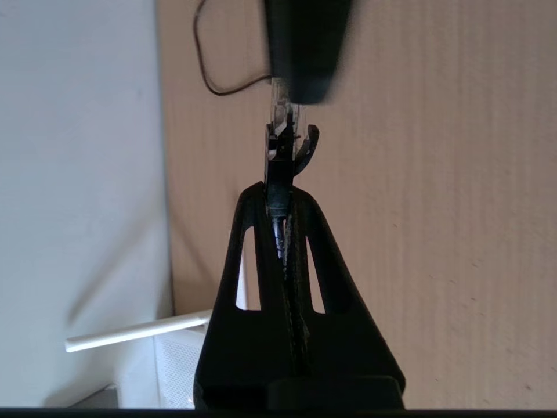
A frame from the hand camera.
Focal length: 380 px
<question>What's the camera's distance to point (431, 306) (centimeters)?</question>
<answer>34.4</answer>
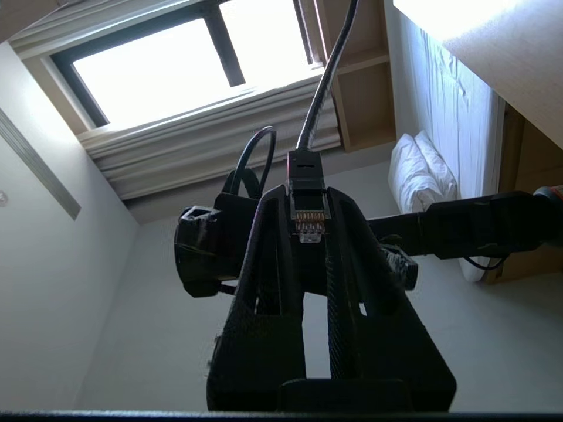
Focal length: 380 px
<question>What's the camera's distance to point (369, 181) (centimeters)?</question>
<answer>302.6</answer>
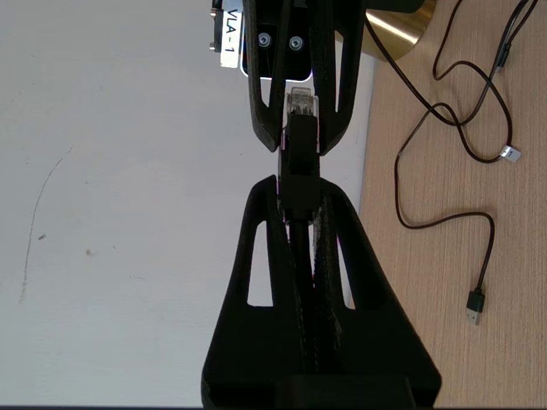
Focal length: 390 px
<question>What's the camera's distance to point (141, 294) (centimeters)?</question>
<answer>41.8</answer>
